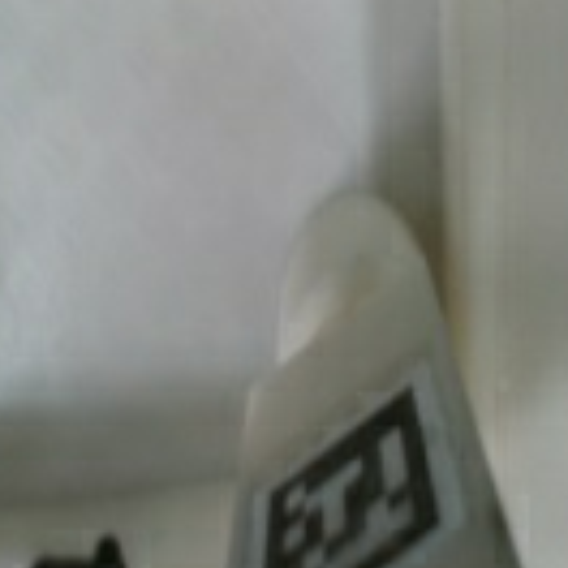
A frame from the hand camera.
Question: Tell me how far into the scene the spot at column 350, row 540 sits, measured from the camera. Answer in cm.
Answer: 7.7 cm

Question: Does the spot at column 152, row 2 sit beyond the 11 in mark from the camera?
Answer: no

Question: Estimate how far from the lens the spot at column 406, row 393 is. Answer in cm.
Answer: 9.0 cm

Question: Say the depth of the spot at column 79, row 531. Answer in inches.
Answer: 5.9 in

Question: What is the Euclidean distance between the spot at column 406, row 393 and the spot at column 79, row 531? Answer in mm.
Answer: 86 mm

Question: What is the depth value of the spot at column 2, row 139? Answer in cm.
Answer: 14.3 cm

